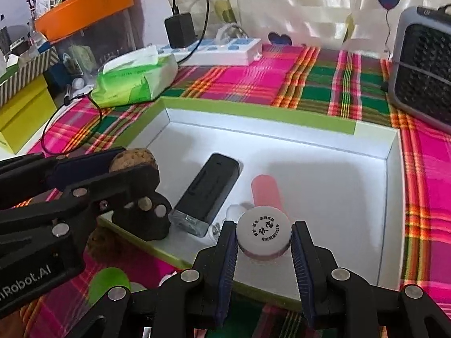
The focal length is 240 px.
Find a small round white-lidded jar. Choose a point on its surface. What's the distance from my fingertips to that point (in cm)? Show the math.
Where the fingertips would meet: at (264, 234), depth ≈ 12.9 cm
Small round white-lidded jar: at (264, 229), depth ≈ 11.2 cm
Forward = object depth - fingertip depth = 11.2 - 12.9 = -1.7 cm
Right of the fingertips ≈ 0.0 cm
Down from the fingertips ≈ -0.7 cm
Total distance = √(forward² + right² + down²) = √((-1.7)² + 0.0² + (-0.7)²) = 1.8 cm
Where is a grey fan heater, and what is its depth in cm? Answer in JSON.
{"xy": [442, 57], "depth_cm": 18.1}
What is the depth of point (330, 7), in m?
0.346
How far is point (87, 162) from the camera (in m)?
0.119
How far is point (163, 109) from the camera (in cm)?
25.5
